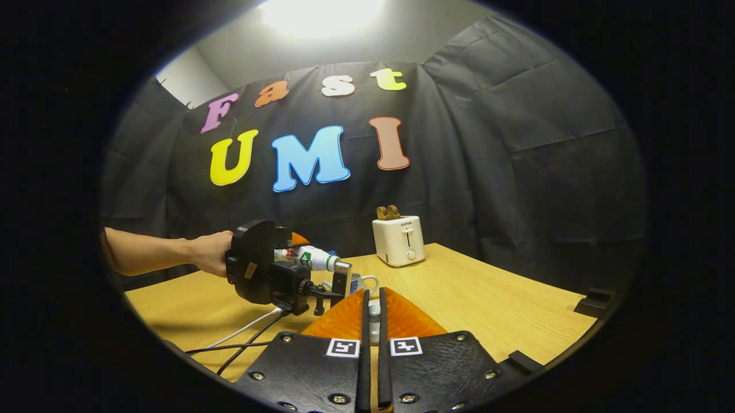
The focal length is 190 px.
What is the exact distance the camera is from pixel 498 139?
533mm

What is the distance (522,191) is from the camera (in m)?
0.473

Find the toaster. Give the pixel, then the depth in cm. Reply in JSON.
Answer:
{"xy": [398, 241], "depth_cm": 54.3}

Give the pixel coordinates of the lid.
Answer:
(374,310)

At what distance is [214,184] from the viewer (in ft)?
2.264

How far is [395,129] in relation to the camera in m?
0.835

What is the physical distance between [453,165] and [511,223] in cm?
38.7

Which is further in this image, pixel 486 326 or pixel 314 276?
pixel 314 276

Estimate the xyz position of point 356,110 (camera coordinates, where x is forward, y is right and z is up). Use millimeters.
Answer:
(838, -62, 607)

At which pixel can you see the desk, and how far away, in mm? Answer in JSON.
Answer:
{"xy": [494, 304], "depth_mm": 211}

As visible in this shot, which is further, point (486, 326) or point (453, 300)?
point (453, 300)

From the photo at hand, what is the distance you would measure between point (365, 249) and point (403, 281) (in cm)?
39.4

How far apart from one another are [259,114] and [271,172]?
0.469 meters

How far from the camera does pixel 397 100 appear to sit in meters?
0.857

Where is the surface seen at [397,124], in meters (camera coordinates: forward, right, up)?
(0.838, 0.146, 0.503)

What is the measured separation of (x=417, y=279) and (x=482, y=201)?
1.502ft

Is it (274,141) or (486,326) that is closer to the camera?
(486,326)

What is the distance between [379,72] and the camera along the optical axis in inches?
34.79

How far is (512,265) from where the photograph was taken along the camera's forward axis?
0.491m

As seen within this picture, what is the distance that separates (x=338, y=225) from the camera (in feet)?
2.599
